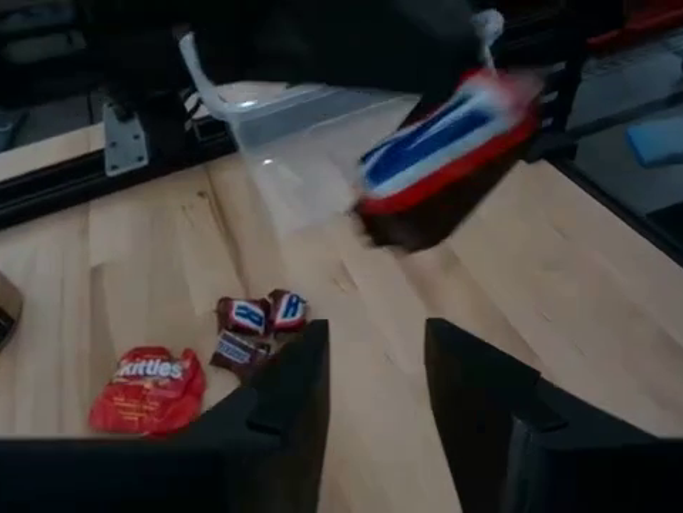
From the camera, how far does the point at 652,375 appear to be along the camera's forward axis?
319 mm

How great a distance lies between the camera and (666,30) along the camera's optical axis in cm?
174.1

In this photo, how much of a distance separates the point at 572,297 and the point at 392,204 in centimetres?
33.4

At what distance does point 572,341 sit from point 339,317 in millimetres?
178

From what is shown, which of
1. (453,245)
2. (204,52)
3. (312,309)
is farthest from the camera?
(453,245)

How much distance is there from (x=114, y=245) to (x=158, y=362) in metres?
0.18

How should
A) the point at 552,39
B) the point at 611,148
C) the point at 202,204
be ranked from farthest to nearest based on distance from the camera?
the point at 611,148
the point at 552,39
the point at 202,204

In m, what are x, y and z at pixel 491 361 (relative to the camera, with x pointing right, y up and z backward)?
(0.026, -0.018, -0.081)

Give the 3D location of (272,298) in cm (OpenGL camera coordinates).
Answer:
(-5.8, -3.5, -38.5)

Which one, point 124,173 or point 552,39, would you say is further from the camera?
point 552,39

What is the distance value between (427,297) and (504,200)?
142 millimetres

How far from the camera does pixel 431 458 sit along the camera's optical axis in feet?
0.98

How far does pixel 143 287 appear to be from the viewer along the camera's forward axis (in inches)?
16.93

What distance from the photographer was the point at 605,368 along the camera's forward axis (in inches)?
12.85

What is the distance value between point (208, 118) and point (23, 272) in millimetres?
275

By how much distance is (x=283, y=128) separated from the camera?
54.8 centimetres

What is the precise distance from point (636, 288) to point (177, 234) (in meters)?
0.42

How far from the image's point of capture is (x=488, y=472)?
0.07 meters

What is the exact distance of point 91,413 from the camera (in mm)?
336

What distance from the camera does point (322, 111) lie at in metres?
0.55

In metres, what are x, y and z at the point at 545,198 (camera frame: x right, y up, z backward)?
(0.197, 0.056, -0.450)

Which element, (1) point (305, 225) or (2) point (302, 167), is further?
(2) point (302, 167)

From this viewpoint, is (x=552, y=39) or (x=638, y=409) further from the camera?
(x=552, y=39)
